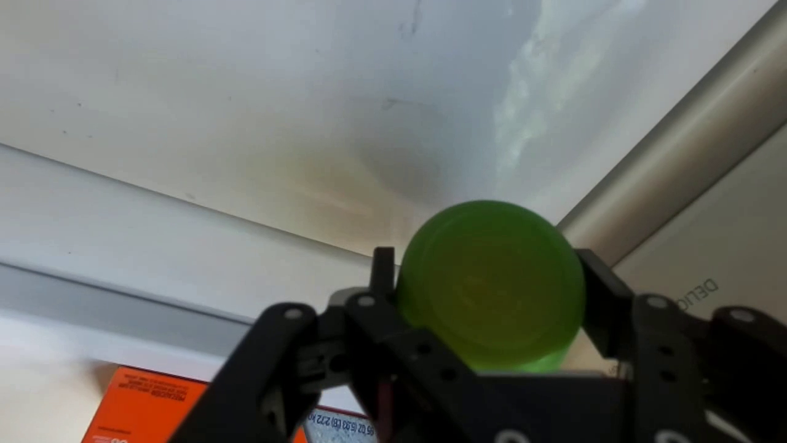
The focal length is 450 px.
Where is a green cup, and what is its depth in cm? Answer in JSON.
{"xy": [492, 288], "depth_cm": 14.1}
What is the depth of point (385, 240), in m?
0.253
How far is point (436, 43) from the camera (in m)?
0.176
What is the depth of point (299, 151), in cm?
21.0
